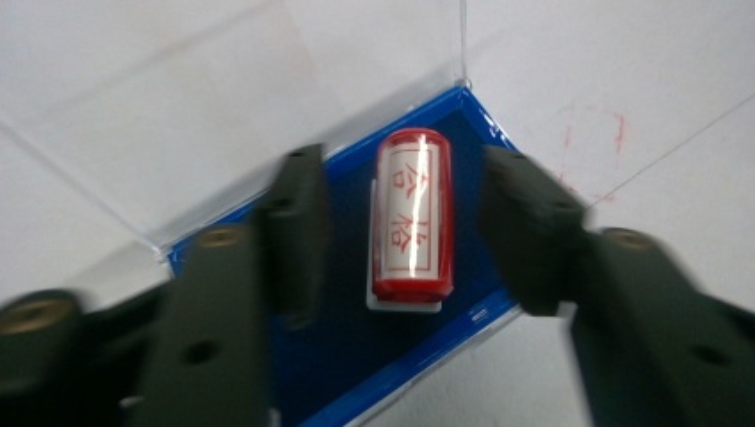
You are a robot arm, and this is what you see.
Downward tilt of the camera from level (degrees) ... 73
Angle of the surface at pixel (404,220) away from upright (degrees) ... 78
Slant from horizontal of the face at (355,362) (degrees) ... 2
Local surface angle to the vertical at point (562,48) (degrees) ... 90
